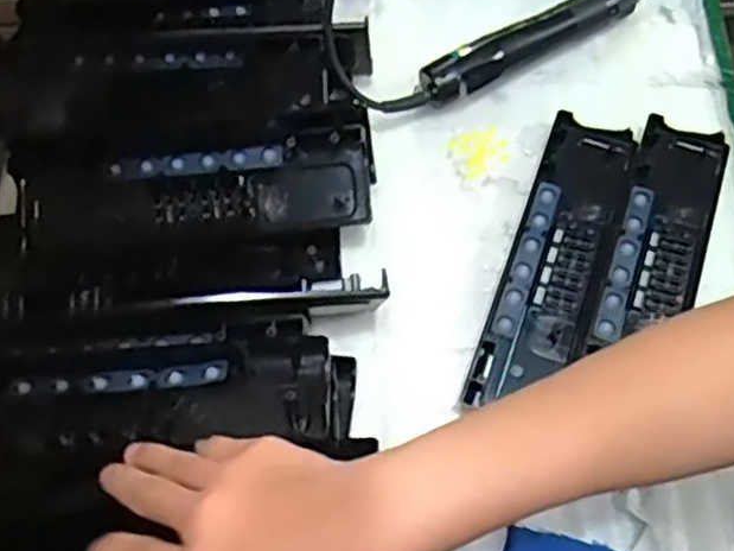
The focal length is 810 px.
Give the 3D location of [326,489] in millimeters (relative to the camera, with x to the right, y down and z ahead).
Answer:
(-16, 92, 357)

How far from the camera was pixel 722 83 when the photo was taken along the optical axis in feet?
2.113

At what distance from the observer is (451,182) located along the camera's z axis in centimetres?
63.1

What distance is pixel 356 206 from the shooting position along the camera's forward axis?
0.582 meters

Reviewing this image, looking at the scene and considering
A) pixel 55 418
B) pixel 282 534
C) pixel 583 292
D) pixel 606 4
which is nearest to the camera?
pixel 282 534

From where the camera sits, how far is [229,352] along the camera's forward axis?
1.633ft

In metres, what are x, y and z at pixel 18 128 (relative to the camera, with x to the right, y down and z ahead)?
(-0.257, -0.110, 0.626)

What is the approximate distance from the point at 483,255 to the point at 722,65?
0.266 metres

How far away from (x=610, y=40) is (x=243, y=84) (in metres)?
0.300

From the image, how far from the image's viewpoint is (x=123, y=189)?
1.958 feet

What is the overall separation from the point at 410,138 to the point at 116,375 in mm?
283

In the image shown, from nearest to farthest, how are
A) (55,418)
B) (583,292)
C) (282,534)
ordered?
1. (282,534)
2. (55,418)
3. (583,292)

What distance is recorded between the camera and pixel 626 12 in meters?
0.652

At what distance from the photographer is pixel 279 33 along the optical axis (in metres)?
0.583

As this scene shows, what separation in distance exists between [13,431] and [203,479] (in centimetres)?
14.4

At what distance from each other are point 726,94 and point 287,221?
376 millimetres

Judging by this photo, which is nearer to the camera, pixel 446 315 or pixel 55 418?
pixel 55 418

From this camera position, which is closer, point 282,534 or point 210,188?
point 282,534

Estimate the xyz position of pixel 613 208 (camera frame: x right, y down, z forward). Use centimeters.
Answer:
(18.8, -5.1, 59.7)

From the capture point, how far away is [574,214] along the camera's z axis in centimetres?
60.0

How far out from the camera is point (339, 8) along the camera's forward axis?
68.9cm

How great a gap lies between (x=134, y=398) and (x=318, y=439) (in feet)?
0.366
